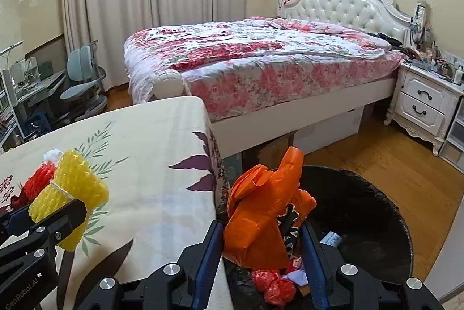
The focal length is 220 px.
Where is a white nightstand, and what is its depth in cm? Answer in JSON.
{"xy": [428, 108], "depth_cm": 125.2}
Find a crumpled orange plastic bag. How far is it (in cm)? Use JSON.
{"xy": [261, 213], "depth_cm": 10.7}
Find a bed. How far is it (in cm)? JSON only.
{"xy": [253, 57], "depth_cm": 74.4}
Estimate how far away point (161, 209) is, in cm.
20.5
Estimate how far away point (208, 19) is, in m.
2.481
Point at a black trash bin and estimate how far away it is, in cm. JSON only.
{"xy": [380, 199], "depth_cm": 30.7}
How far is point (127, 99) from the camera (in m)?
2.096
